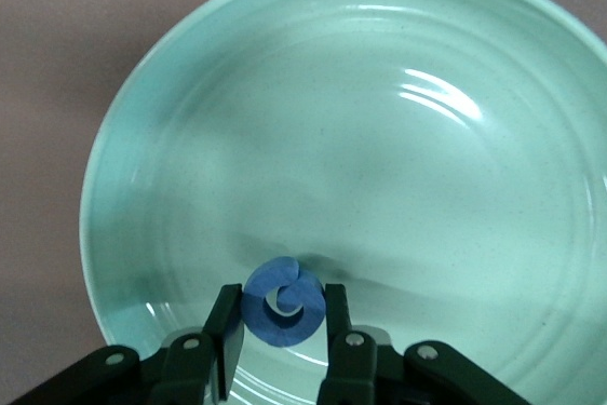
The small blue round letter stays where it is. Does the pale green plate at <372, 186> need to move up or down in the image to get there?
Answer: Down
Is the measured width of the small blue round letter below 6.2 cm? Return a boolean.
Answer: True
